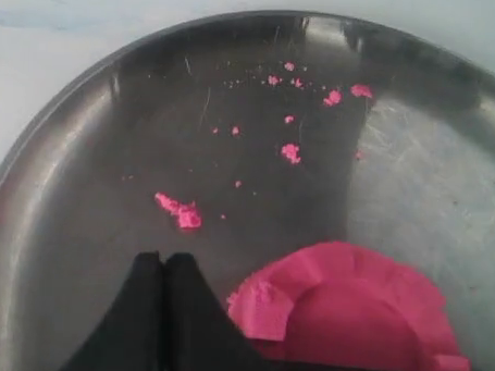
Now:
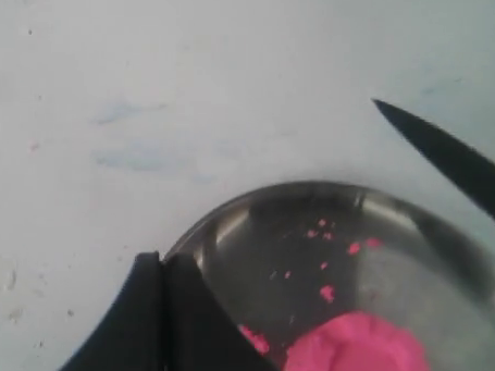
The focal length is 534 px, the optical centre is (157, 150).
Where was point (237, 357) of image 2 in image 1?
on the gripper
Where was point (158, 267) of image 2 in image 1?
on the gripper
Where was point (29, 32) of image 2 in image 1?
out of view
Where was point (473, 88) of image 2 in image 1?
out of view
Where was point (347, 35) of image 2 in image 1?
out of view
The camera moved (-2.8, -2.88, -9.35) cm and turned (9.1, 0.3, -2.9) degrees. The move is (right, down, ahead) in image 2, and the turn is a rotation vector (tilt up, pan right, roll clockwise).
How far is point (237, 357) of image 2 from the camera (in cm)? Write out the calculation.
Match in image 1: it moves with the camera, so can't triangulate
Depth: about 7.6 cm
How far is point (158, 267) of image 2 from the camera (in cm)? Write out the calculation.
Match in image 1: it moves with the camera, so can't triangulate
Depth: about 10.6 cm
